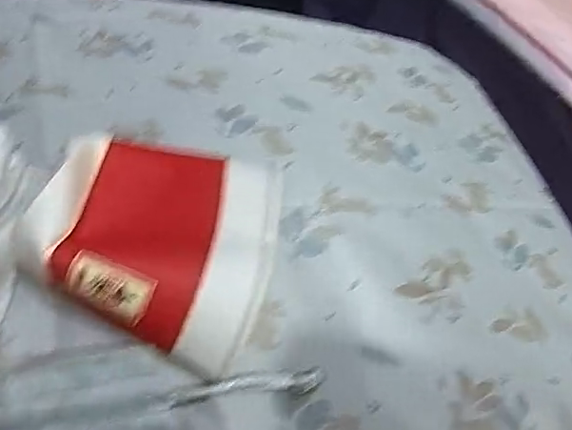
What's the minimum gripper opening that fits around the red-and-white paper cup? Roughly is fine. Write numbers in words.
Eighty-one millimetres

Along the viewing direction, how far away is the red-and-white paper cup? Roughly is fine. Write numbers in words.
One hundred ninety-five millimetres

